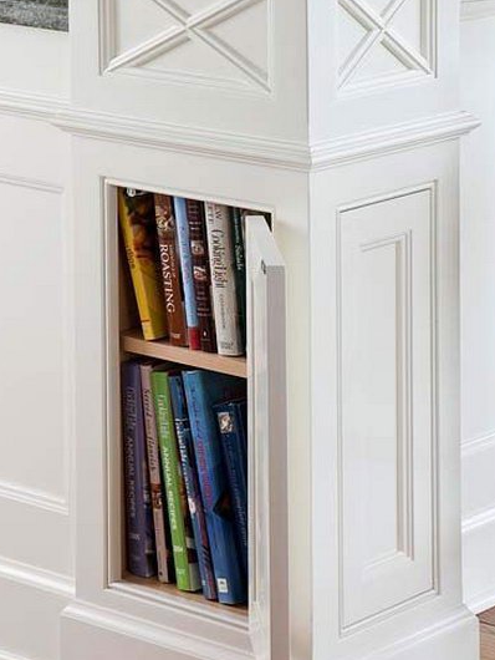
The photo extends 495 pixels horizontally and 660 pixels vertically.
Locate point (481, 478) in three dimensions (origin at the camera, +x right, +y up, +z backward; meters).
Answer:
(0.34, -0.22, -2.59)

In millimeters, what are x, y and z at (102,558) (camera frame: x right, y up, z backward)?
(-188, -296, -2338)

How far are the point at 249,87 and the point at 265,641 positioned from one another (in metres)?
0.63

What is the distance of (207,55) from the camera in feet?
6.80

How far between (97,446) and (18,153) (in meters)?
0.40

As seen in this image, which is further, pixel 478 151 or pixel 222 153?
pixel 478 151

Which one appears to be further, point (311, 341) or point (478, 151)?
point (478, 151)

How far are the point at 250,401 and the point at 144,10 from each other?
48 cm

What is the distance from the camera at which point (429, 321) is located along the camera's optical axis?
2218 mm

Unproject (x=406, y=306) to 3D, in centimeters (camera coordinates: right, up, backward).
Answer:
(19, 3, -218)

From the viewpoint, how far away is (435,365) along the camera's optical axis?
87.8 inches

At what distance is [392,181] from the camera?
2123 millimetres

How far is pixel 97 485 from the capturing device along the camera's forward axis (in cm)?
232

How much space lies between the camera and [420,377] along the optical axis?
2.22m

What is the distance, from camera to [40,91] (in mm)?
2311

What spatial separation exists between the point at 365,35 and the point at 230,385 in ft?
1.63

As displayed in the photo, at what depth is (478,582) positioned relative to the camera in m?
2.61

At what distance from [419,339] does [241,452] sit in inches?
10.2

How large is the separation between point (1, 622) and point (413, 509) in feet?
2.10

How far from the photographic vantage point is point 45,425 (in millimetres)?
2429
